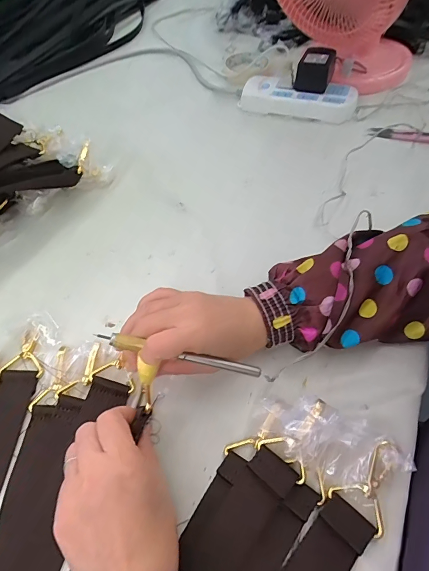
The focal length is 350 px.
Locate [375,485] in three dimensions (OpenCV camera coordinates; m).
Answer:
(0.120, 0.149, 0.262)

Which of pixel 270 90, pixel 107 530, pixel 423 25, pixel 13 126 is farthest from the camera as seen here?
pixel 423 25

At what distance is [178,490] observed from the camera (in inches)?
11.18

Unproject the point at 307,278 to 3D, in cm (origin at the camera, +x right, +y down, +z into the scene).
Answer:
(8.2, -0.6, 30.9)

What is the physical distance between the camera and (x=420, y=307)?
31.2 centimetres

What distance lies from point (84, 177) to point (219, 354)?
34.7 centimetres

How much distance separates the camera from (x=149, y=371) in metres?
0.266

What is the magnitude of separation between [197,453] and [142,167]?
38.5cm

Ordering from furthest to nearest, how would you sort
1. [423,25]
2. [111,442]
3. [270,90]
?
[423,25], [270,90], [111,442]

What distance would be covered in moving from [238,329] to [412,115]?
0.484m

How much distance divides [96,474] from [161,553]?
0.201 ft

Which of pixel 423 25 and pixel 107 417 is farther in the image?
pixel 423 25

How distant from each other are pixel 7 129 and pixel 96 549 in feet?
1.564

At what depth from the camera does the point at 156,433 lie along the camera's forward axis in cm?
31.0

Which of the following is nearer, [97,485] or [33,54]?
[97,485]

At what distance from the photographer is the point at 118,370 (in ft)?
1.089

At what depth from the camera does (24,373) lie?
34.4 centimetres

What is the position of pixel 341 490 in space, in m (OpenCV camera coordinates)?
(0.097, 0.156, 0.267)

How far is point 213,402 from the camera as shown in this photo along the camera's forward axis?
0.327 meters

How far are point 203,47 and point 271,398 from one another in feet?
2.487

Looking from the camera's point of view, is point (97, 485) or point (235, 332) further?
point (235, 332)

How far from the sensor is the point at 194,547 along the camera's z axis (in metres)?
0.261

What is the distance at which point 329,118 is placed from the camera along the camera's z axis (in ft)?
1.835
